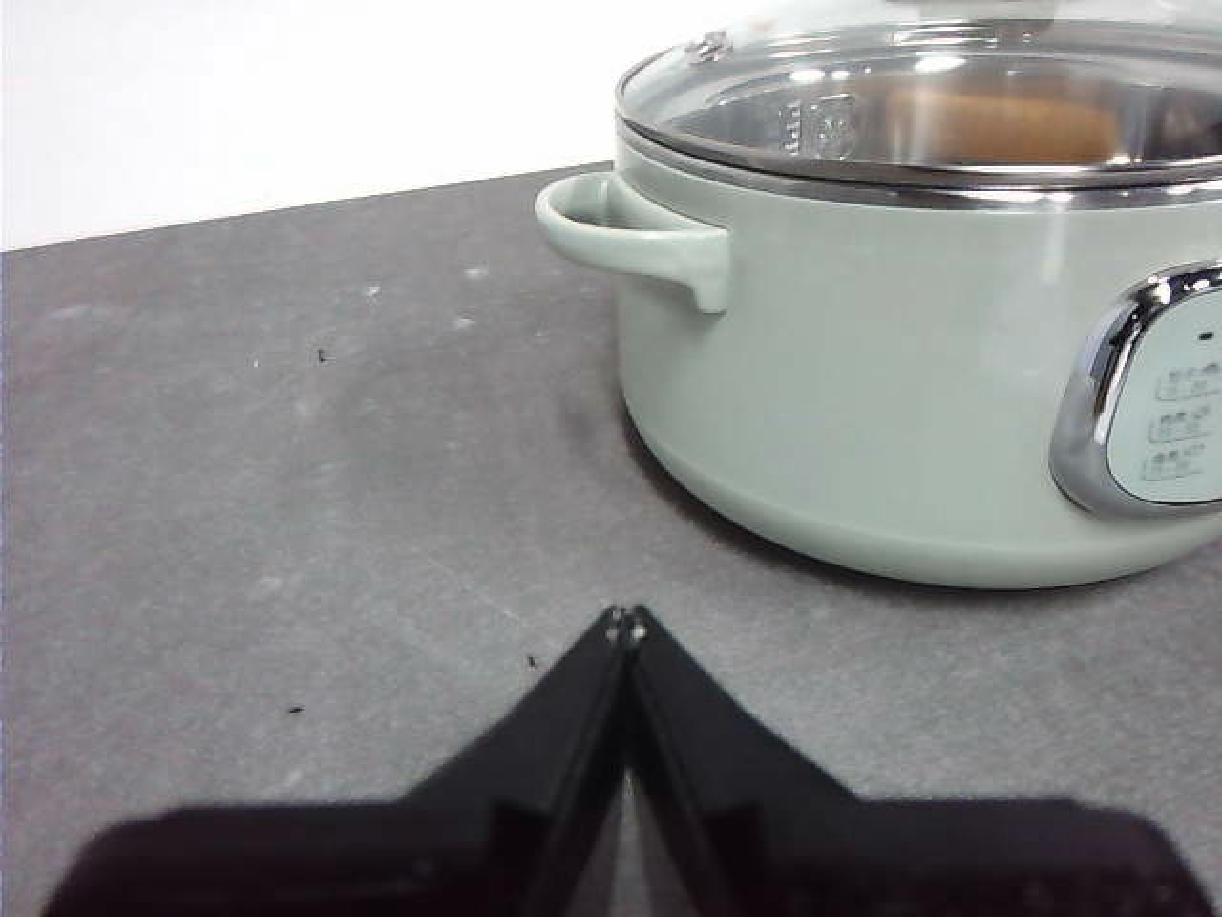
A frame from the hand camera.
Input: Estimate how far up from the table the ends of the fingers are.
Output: approx. 10.9 cm
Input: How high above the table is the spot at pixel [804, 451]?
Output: approx. 6.0 cm
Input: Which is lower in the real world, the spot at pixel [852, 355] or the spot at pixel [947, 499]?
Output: the spot at pixel [947, 499]
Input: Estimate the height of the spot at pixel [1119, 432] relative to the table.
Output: approx. 8.1 cm
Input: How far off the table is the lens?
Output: approx. 20.7 cm
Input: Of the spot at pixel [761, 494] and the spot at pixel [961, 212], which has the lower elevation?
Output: the spot at pixel [761, 494]
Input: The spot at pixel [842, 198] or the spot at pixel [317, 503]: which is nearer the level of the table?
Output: the spot at pixel [317, 503]
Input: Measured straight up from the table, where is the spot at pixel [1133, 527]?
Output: approx. 4.4 cm
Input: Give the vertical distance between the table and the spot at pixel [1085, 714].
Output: approx. 0.0 cm
